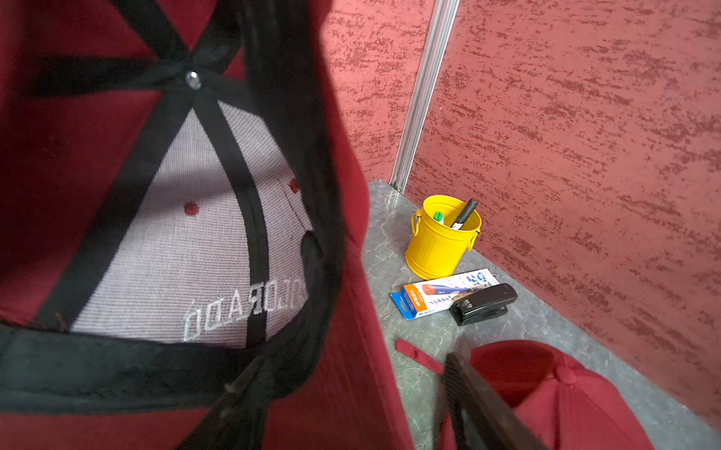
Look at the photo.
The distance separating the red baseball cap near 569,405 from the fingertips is 9.4 inches.
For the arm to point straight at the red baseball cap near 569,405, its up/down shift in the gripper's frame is 5.5 inches down.
